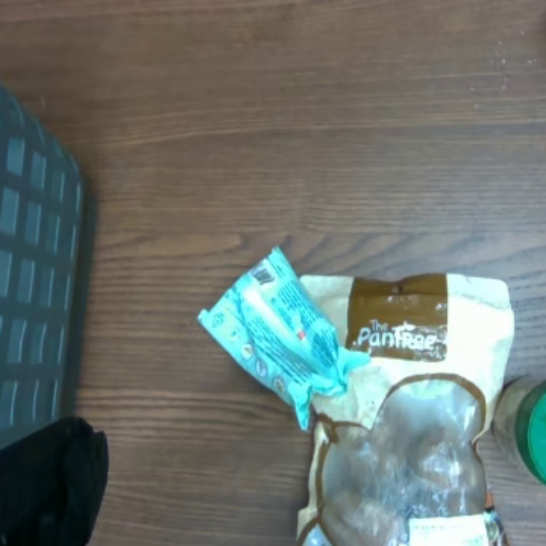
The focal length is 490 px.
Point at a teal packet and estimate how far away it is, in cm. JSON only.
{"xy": [266, 323], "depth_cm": 33.5}
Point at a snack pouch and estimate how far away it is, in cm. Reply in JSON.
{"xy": [398, 480], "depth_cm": 31.2}
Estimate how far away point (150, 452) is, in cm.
36.4
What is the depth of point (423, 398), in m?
0.330
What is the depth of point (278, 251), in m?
0.367
